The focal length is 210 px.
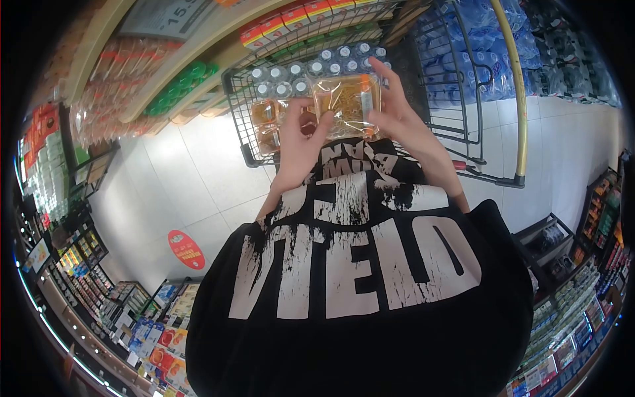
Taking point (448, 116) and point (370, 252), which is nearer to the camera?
point (370, 252)

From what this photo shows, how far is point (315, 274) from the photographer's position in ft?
0.669

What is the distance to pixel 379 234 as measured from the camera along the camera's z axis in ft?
0.784

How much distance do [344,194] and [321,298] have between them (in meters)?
0.150

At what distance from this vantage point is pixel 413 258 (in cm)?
19.9

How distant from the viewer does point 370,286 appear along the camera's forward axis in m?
0.188

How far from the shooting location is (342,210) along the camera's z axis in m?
0.276

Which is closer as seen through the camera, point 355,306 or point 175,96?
point 355,306

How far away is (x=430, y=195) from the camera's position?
248 mm

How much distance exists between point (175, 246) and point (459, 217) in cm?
268.5

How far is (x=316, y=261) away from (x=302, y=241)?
27mm

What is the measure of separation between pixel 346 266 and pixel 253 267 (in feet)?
0.372

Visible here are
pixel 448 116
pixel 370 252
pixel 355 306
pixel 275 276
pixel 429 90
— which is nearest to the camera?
pixel 355 306

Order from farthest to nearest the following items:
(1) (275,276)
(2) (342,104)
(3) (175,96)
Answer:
(3) (175,96) → (2) (342,104) → (1) (275,276)

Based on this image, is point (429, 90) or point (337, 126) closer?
point (337, 126)

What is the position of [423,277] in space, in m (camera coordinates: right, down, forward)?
(0.098, 0.071, 0.179)

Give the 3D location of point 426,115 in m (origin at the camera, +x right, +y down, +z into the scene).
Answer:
(0.301, -0.270, 0.509)

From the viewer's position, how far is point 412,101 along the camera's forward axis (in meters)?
0.540

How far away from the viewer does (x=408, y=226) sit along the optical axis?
223 mm

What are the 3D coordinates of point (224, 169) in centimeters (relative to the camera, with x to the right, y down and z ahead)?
(-77.1, -28.4, 141.1)

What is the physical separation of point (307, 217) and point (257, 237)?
0.075 m

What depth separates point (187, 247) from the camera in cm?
192.3

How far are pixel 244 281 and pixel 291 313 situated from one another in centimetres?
8.0
